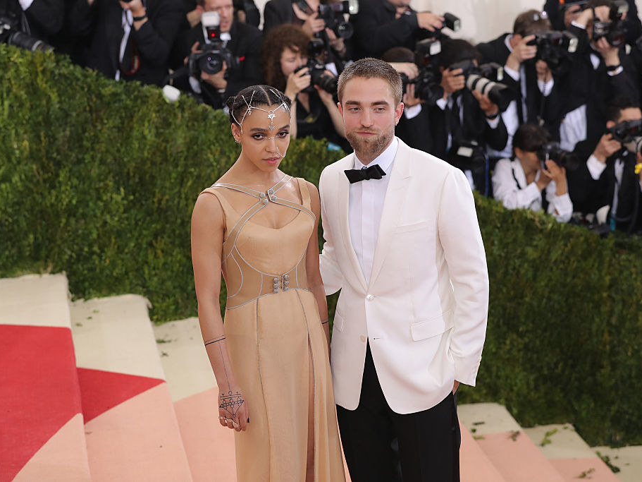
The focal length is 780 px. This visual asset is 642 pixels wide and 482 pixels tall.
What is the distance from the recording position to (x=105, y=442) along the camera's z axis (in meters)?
3.08

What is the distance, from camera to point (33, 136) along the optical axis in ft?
14.0

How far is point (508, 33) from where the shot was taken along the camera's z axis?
600cm

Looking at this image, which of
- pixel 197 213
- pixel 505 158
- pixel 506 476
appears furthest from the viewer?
pixel 505 158

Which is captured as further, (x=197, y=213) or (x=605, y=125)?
(x=605, y=125)

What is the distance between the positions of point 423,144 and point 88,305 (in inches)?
89.1

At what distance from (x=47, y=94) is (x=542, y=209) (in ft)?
9.40

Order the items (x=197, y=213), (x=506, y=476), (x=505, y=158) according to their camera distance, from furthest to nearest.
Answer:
(x=505, y=158) > (x=506, y=476) > (x=197, y=213)

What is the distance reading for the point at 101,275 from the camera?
4.41m

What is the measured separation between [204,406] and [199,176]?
4.40ft

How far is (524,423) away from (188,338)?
207 cm

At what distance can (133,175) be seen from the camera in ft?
14.3

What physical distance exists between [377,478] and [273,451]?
44cm

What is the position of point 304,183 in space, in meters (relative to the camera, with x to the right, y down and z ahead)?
(-0.05, -0.17, 2.26)

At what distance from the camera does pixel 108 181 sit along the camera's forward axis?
4337mm

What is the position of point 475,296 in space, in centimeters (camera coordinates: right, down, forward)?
(43, 15, 217)

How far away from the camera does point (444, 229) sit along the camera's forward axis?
86.1 inches

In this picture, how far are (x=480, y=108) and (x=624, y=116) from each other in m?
0.96

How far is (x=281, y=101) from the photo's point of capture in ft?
6.87

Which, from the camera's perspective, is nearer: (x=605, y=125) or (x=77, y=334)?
(x=77, y=334)

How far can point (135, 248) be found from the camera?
175 inches

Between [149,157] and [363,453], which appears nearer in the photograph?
[363,453]

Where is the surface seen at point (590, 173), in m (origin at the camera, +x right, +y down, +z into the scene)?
(1.76, -0.44, 5.12)
